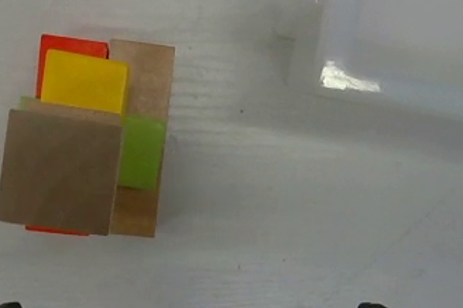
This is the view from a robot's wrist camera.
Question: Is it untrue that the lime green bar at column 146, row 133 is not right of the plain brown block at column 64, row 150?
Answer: yes

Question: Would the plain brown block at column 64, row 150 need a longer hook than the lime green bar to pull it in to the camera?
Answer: no

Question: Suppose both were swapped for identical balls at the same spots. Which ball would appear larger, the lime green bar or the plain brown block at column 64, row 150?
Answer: the plain brown block

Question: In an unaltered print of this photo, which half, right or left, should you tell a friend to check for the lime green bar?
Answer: left

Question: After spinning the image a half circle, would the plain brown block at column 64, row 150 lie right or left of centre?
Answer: right

